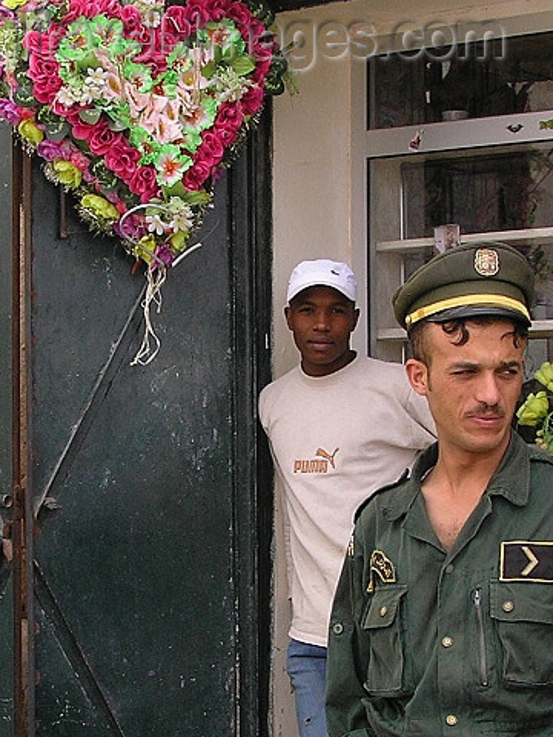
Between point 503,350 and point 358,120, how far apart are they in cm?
235

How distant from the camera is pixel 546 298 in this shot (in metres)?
4.39

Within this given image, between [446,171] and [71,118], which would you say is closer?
[71,118]

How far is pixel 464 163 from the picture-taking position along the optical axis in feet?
15.0

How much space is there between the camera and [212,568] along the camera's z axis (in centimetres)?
436

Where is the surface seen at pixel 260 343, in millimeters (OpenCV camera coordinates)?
(-54, -85, 4546)

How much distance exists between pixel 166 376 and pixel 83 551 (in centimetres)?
61

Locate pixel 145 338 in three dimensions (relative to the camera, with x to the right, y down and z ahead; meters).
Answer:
(-0.41, -0.09, 4.27)

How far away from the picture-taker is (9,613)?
13.1ft

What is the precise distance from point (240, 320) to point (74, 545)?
3.01ft

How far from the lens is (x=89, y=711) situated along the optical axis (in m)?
4.11

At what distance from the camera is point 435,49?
4614 millimetres

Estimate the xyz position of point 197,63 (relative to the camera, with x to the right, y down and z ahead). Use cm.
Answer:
(-24, -94, 419)

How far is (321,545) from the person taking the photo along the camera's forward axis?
4.13 meters

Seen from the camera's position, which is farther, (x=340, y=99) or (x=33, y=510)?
(x=340, y=99)

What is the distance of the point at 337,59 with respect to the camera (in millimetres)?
4676

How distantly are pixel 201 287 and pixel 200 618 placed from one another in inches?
41.4

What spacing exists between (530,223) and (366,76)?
2.63 feet

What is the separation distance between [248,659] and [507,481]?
83.1 inches

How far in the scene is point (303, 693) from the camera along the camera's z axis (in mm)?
4097
